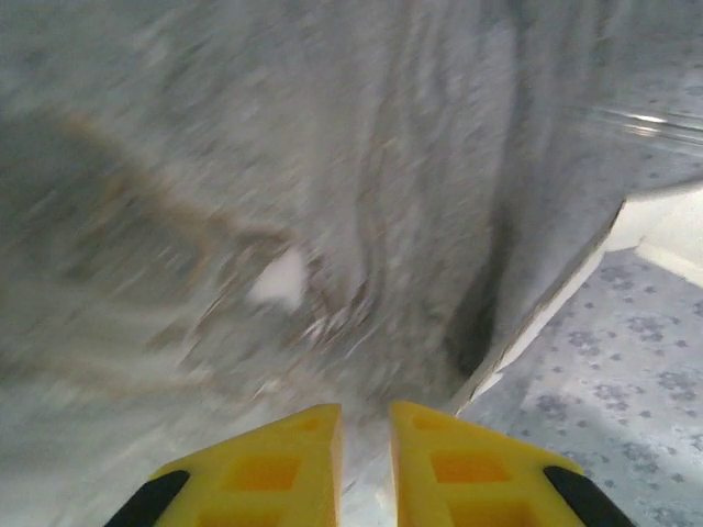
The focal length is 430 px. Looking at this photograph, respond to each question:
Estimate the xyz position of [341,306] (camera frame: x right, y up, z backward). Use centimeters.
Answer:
(-0.5, -1.5, -15.0)

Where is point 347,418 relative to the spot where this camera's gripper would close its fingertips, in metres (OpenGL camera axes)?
(-0.005, -0.033, -0.096)

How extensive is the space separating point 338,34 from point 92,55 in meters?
0.06

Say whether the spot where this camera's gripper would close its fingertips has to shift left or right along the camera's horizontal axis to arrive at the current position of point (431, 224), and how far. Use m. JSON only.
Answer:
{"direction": "right", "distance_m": 0.029}

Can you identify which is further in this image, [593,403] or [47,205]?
[593,403]

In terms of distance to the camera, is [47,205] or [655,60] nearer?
[47,205]

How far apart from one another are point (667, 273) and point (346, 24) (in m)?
0.73

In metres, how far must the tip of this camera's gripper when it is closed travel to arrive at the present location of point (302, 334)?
0.05

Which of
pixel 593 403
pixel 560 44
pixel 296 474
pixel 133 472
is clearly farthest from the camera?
pixel 593 403

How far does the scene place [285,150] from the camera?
0.340 feet

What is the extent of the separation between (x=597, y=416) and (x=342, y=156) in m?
0.70

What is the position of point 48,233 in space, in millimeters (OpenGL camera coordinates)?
(-52, 5, -71)

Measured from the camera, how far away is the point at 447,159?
0.17m

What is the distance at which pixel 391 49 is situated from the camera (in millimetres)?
118

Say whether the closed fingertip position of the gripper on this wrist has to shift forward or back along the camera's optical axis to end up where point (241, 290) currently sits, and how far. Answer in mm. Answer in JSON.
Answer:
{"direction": "forward", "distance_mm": 18}

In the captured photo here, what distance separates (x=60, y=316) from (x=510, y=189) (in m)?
0.21

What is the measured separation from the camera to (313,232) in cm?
12.3

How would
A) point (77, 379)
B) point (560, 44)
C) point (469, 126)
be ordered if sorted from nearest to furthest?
point (77, 379) → point (469, 126) → point (560, 44)

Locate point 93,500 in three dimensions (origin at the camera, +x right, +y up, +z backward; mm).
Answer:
(-62, -56, -100)

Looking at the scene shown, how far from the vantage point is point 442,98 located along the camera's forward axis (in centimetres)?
14.7

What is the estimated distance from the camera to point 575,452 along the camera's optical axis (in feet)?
2.15

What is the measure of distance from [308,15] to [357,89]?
25 millimetres

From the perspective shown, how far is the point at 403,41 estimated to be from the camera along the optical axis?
0.12m

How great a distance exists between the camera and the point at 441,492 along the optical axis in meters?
0.06

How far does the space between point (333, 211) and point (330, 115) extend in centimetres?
2.8

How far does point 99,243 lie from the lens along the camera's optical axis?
0.08m
